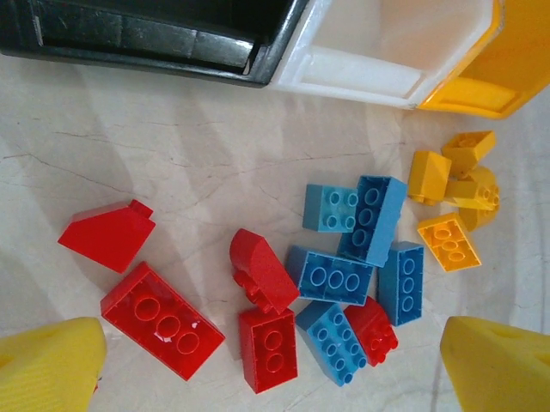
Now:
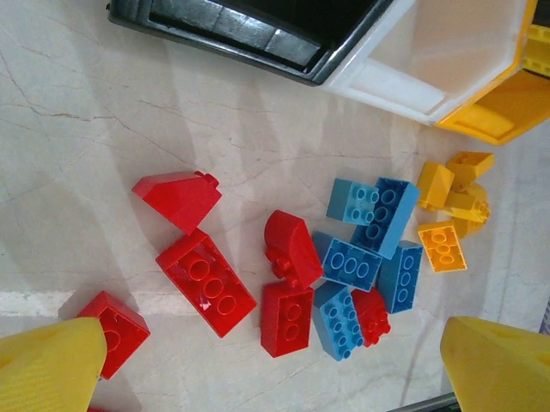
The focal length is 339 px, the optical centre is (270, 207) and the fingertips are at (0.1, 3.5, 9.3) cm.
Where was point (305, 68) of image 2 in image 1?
[244, 69]
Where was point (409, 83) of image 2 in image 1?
[373, 67]
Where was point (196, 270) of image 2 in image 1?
[144, 310]
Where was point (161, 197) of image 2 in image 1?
[80, 237]
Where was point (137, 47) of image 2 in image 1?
[44, 76]
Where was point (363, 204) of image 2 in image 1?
[341, 209]
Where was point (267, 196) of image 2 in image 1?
[227, 214]
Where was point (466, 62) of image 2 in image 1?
[440, 31]
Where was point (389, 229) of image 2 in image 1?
[375, 233]
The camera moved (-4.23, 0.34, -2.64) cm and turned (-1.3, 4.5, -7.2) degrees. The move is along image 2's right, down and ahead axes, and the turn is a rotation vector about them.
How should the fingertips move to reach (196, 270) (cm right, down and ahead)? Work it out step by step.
Same point in image 1: (144, 310)
Lens distortion: small
With the camera's turn undone = (144, 310) rotated by (1.3, -4.5, 7.2) degrees = (102, 286)
Parallax in x = 102 - 196 = -94 px
Pixels from centre = 102 - 270 = -168 px
Depth = (focal length × move right - pixels from centre × move ahead) / parallax = (339 × (-4.23) - (-168) × (-2.64)) / (-94) = (-1433.97 - 443.52) / (-94) = -1877.49 / (-94) = 20.0 cm
Right of the camera = (x - centre x) × depth / focal length = (196 - 270) × 20.0 / 339 = -4.4 cm
Down from the camera = (y - centre y) × depth / focal length = (270 - 207) × 20.0 / 339 = 3.7 cm
Offset = (right, down, depth) - fingertips = (-4.4, 3.7, 20.0) - (0.1, 3.5, 9.3) = (-4.5, 0.2, 10.7) cm
Between the fingers? no
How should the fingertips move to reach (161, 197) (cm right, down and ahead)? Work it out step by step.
Same point in image 1: (80, 237)
Lens distortion: small
With the camera's turn undone = (80, 237) rotated by (1.3, -4.5, 7.2) degrees = (42, 204)
Parallax in x = 42 - 161 = -119 px
Pixels from centre = 42 - 270 = -228 px
Depth = (focal length × move right - pixels from centre × move ahead) / parallax = (339 × (-4.23) - (-228) × (-2.64)) / (-119) = (-1433.97 - 601.92) / (-119) = -2035.89 / (-119) = 17.1 cm
Right of the camera = (x - centre x) × depth / focal length = (161 - 270) × 17.1 / 339 = -5.5 cm
Down from the camera = (y - centre y) × depth / focal length = (197 - 207) × 17.1 / 339 = -0.5 cm
Offset = (right, down, depth) - fingertips = (-5.5, -0.5, 17.1) - (0.1, 3.5, 9.3) = (-5.6, -4.0, 7.8) cm
Between the fingers? no
